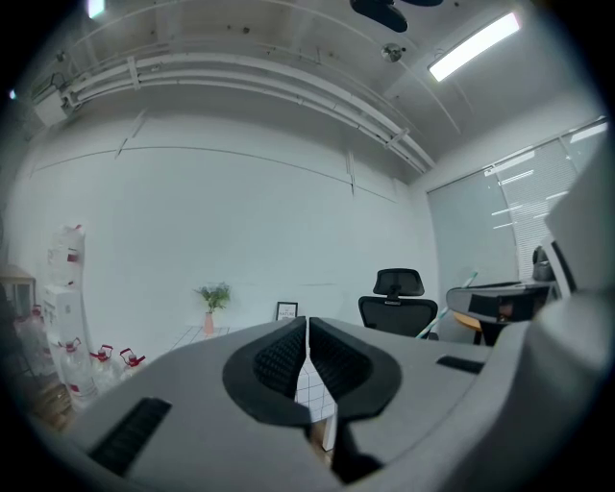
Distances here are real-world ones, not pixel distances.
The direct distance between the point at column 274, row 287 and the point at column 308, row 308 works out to 0.35 m.
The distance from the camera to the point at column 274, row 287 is 1.07 m.
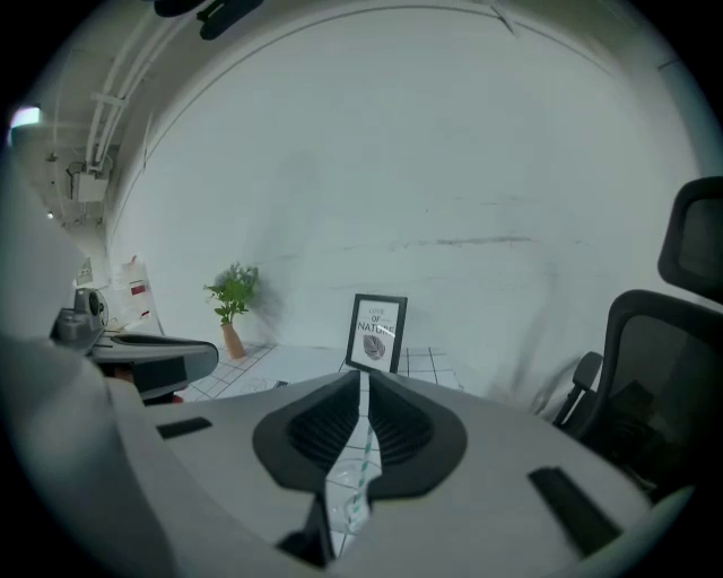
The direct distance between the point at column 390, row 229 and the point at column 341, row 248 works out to 0.15 m.
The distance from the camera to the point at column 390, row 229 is 0.45 m.
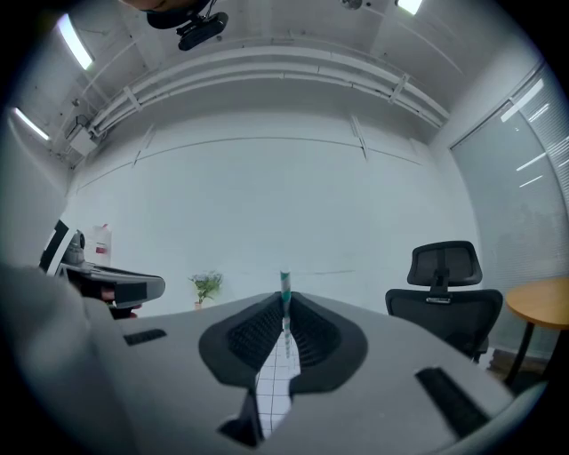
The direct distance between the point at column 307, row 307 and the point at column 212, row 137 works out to 1.53 m.
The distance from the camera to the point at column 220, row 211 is 0.90 m.
